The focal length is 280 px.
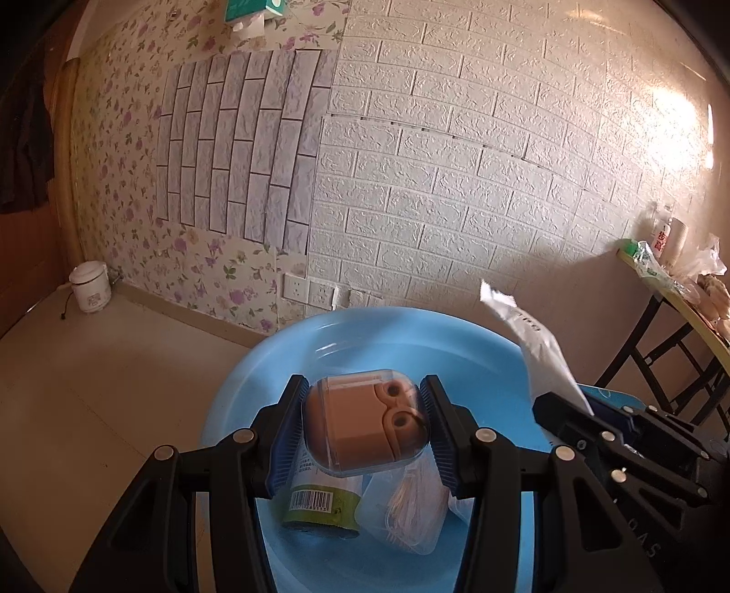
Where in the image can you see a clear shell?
(365, 422)

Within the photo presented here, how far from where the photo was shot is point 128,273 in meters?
1.03

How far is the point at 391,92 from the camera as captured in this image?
51.8 centimetres

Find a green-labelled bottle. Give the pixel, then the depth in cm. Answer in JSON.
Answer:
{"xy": [320, 502], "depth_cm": 13.5}

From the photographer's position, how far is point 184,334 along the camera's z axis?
3.425 ft

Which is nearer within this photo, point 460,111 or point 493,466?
point 493,466

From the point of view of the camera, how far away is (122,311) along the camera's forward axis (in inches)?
40.49

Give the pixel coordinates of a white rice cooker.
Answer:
(90, 292)

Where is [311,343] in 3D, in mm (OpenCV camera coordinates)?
(-38, 25, 199)

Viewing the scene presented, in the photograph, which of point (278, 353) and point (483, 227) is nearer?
point (278, 353)

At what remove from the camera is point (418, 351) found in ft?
0.79

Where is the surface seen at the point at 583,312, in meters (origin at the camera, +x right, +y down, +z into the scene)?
(0.688, 0.010, 0.685)

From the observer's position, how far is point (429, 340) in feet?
0.79

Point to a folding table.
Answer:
(691, 314)

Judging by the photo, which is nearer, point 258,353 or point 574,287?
point 258,353

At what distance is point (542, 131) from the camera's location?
477 mm

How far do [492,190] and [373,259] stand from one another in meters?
0.37

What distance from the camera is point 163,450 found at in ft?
0.20

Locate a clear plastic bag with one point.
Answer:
[406,507]

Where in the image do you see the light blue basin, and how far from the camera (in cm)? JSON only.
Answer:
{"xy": [402, 333], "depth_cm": 23.6}

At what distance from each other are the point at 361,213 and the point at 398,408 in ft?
2.19

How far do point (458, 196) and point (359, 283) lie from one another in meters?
0.37

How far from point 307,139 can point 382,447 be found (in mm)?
734
